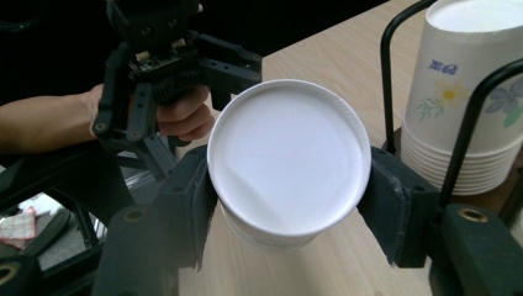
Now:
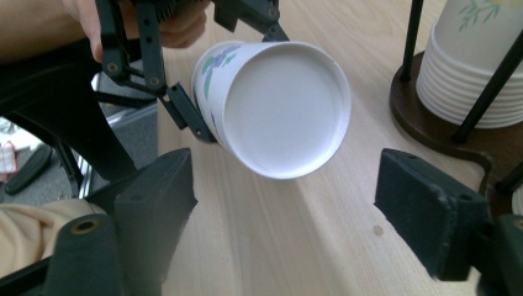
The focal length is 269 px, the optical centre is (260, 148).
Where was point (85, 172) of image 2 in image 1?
[101, 235]
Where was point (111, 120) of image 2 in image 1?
[129, 181]
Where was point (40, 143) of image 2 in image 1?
[59, 207]
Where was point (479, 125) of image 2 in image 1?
[455, 192]
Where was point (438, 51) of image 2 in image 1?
[409, 134]
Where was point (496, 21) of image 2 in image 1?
[443, 117]
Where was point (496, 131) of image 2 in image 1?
[473, 197]
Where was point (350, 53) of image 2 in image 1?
hidden
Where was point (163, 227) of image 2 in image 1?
on the gripper
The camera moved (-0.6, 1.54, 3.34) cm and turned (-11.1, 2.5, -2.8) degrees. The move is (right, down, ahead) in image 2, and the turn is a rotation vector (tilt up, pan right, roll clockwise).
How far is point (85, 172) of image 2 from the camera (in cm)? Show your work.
In image 1: (101, 235)
Lens distortion: small
Without the rotation = (101, 235) rotated by (11.1, -2.5, 2.8) degrees = (89, 174)
Shift in x = 89 - 85 = 4 px, too small to triangulate
Depth by eye ~ 123.0 cm
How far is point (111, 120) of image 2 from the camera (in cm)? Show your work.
In image 1: (129, 181)
Lens distortion: small
Without the rotation = (129, 181) rotated by (11.1, -2.5, 2.8) degrees = (114, 122)
Shift in x = 114 - 111 = 3 px, too small to triangulate
Depth by eye ~ 144.8 cm
